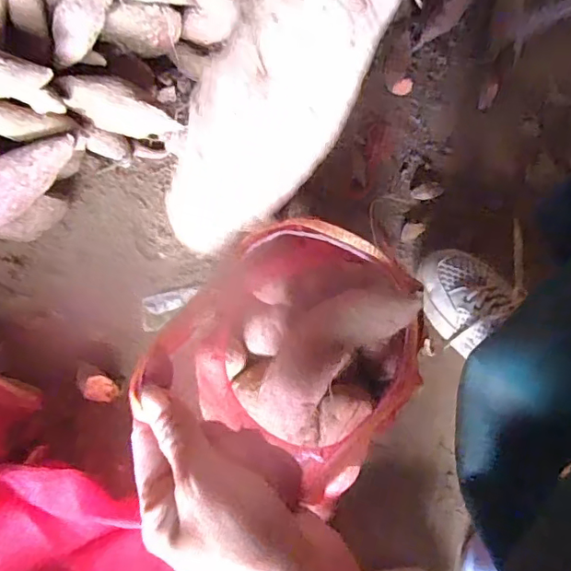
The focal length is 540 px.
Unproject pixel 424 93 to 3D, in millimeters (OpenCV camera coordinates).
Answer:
(194, -262, 770)

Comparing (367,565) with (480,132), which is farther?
(480,132)

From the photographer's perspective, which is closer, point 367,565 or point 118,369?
point 367,565

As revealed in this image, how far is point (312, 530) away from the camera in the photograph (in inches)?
8.20

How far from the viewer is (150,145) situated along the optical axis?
72.7 cm

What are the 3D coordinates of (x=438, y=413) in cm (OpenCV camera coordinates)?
(18.6, 15.7, 63.8)

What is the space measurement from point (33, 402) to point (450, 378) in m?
0.490

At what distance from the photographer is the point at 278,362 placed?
0.305m

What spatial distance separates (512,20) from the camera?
0.812 m

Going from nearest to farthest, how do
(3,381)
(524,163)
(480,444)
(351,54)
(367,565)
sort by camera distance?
(351,54) → (480,444) → (367,565) → (3,381) → (524,163)

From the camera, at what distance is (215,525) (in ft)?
0.634

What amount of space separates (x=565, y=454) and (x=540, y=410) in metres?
0.042

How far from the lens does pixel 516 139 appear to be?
76.7 centimetres

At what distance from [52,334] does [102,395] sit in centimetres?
10.4

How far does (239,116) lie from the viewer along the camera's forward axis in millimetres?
217

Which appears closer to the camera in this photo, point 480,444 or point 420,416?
point 480,444

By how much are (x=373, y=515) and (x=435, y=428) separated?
0.126m

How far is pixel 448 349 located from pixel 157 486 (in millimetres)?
492

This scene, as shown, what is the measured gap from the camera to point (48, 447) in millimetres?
593

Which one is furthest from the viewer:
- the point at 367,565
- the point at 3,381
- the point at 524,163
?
the point at 524,163

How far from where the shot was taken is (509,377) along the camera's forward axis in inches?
18.87

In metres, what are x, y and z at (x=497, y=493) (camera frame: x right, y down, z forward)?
(0.192, 0.189, 0.472)

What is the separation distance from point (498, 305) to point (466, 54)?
0.387 meters
